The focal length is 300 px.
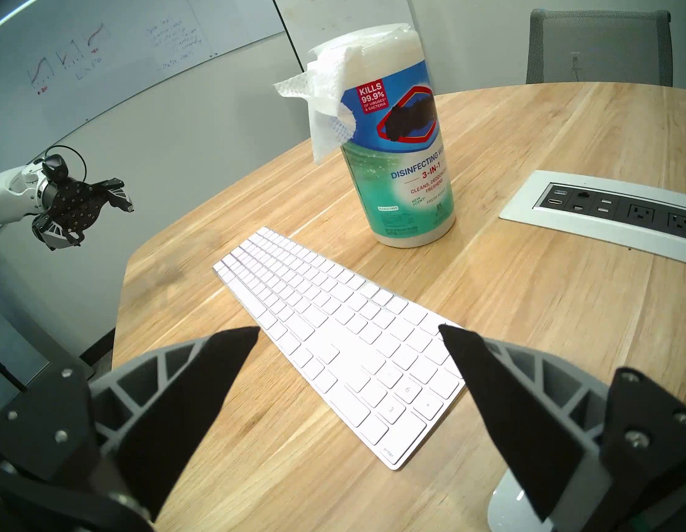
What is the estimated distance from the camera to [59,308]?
159.0 cm

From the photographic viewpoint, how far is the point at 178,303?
0.447 m

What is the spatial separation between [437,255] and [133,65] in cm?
204.6

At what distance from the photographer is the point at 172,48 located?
1.518m

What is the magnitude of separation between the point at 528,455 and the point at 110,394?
10.0 centimetres

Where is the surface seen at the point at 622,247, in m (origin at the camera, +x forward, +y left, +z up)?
(0.238, -0.260, 0.015)

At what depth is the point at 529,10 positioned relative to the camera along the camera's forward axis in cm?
160.1

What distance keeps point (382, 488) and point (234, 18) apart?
2381 millimetres

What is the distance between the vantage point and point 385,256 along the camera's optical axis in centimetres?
35.4

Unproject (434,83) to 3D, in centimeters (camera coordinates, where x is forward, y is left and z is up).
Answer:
(249.2, -81.9, 164.0)

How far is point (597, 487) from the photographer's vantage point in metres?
0.043

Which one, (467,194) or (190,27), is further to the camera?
(190,27)

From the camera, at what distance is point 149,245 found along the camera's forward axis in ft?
2.372

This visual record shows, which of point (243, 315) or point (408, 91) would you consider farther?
point (243, 315)

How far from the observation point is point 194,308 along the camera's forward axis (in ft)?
1.374

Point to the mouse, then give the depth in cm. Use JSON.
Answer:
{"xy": [513, 521], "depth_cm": 13.7}

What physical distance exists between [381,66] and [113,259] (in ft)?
6.855

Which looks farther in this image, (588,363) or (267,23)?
(267,23)
